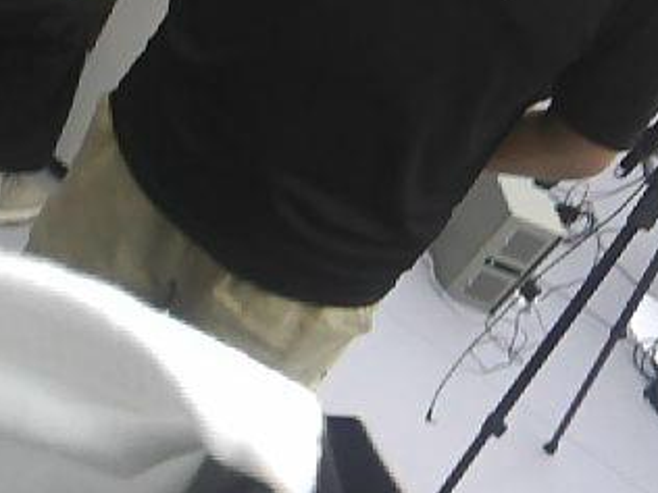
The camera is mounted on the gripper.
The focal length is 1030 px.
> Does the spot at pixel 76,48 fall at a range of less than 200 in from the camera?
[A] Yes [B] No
[A]
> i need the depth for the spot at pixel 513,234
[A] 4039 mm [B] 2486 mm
[B]
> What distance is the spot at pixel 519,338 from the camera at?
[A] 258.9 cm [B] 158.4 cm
[A]
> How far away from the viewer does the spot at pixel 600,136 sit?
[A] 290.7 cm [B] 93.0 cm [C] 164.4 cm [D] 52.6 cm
[B]
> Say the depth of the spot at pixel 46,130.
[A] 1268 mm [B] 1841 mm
[B]
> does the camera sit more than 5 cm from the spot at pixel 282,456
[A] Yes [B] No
[A]
